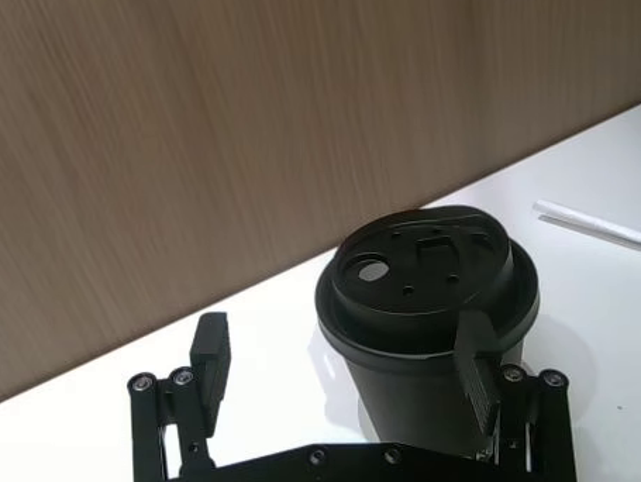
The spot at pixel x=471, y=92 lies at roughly 435 millimeters from the camera.
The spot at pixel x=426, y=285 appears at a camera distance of 201 millimeters.
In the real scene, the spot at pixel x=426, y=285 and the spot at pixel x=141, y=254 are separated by 231 millimeters, point to point.
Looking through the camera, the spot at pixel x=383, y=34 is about 379 millimeters away.
